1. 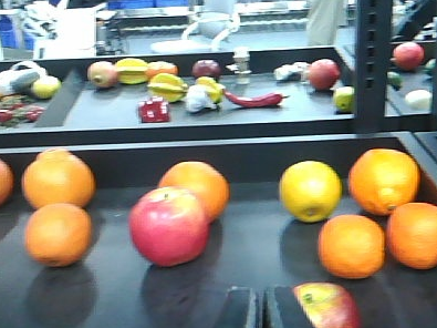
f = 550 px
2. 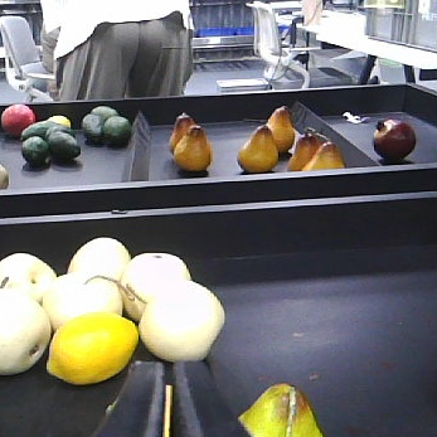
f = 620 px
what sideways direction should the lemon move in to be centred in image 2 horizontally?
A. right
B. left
A
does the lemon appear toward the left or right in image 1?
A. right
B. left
A
